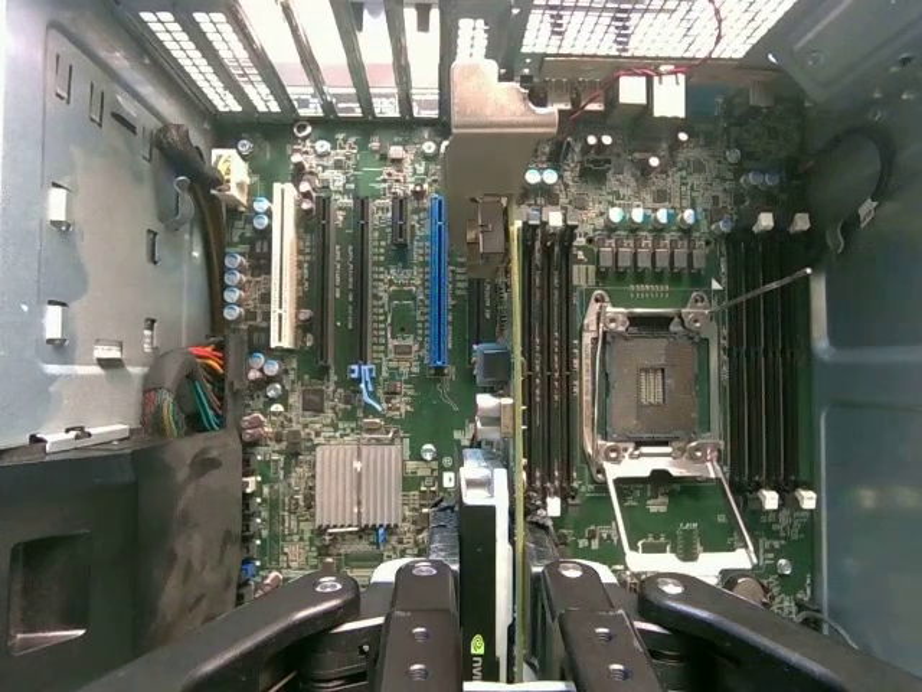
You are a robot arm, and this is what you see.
1. I'm curious how wide the empty processor socket seen at <649, 384> is. Use a full sentence.
Measured across, the empty processor socket seen at <649, 384> comes to 5 cm.
2. Depth-wise, which is further back, the heatsink seen at <359, 485> or the gpu seen at <489, 505>? Use a full sentence.
Comparing how far the heatsink seen at <359, 485> and the gpu seen at <489, 505> are from the camera, the farther is the heatsink.
3. How far away does the empty processor socket seen at <649, 384> sit from the point where this was shot? Use a full sentence.
Relative to the camera, the empty processor socket seen at <649, 384> sits at a depth of 31 cm.
4. Find the distance between the heatsink seen at <359, 485> and the gpu seen at <489, 505>. Use a full sentence.
Measured point to point, the heatsink seen at <359, 485> and the gpu seen at <489, 505> are 19 cm apart.
